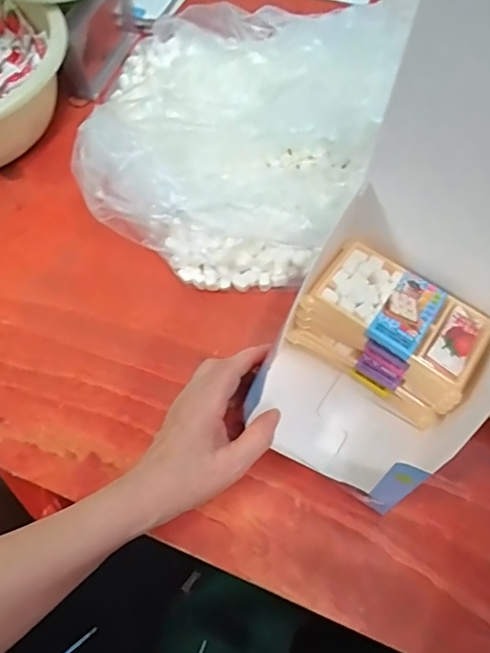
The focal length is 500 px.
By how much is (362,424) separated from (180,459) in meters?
0.164

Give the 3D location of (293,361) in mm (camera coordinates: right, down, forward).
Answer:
(44, 32, 448)

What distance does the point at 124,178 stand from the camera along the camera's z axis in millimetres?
440

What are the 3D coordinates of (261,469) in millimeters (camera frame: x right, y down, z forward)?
(13, 119, 412)

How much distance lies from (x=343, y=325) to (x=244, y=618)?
762 mm

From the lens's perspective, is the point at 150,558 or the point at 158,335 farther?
the point at 150,558

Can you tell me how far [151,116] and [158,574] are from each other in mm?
504

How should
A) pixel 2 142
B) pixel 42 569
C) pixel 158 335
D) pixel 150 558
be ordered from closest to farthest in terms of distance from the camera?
pixel 42 569
pixel 158 335
pixel 2 142
pixel 150 558

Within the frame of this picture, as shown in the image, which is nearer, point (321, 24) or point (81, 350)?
point (81, 350)

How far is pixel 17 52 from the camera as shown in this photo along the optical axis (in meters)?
0.586

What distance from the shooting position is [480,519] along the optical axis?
0.393 metres

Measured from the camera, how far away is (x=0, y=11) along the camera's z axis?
590mm

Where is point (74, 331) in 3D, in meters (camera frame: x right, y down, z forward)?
(-0.164, 0.004, 0.473)

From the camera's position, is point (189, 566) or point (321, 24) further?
point (189, 566)

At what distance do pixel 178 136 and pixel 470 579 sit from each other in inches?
17.48

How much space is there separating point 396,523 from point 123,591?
34.8cm

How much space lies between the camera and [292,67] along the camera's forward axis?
47.7cm

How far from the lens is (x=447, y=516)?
0.396 m

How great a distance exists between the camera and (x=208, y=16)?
23.47 inches

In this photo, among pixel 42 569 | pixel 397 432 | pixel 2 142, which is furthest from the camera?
pixel 2 142

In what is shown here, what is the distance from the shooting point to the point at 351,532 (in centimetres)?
38.8

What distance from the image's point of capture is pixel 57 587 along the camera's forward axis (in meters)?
0.337

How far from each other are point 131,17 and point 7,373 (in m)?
0.508
